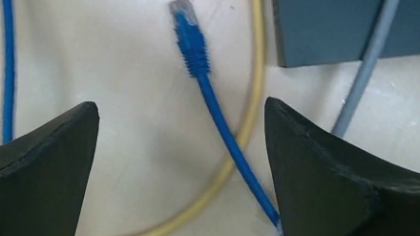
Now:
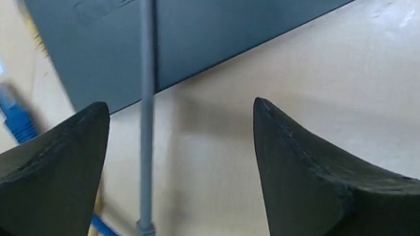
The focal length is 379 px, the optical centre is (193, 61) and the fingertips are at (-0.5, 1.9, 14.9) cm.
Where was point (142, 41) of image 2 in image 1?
[388, 5]
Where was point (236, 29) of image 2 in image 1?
out of view
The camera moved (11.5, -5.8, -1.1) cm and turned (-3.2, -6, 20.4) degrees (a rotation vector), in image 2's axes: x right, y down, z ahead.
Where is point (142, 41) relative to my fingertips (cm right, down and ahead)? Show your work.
In image 1: (388, 5)
Lens distortion: small
With the camera's turn undone = (388, 5) rotated by (3.2, 6, -20.4) degrees = (405, -97)
Parallax in x = 405 - 142 = 263 px
Pixels from centre = 405 - 193 = 212 px
Depth = (focal length · move right - pixels from centre · move ahead) / parallax = (379 · 11.5 - 212 · (-1.1)) / 263 = (4358.5 - (-233.2)) / 263 = 4591.7 / 263 = 17.5 cm
Right of the camera = (x - centre x) · depth / focal length = (142 - 193) · 17.5 / 379 = -2.4 cm
Down from the camera = (y - centre y) · depth / focal length = (41 - 61) · 17.5 / 379 = -0.9 cm
Offset = (right, down, depth) - fingertips = (-2.4, -0.9, 17.5) - (-0.5, 1.9, 14.9) = (-1.9, -2.8, 2.6) cm
Between the fingers? no
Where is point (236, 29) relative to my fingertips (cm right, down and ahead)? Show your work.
In image 1: out of view, so can't triangulate
Depth ≈ 17.1 cm
Right of the camera = (x - centre x) · depth / focal length = (236 - 193) · 17.1 / 379 = 1.9 cm
Down from the camera = (y - centre y) · depth / focal length = (29 - 61) · 17.1 / 379 = -1.4 cm
Offset = (right, down, depth) - fingertips = (1.9, -1.4, 17.1) - (-0.5, 1.9, 14.9) = (2.4, -3.3, 2.2) cm
Between the fingers? no
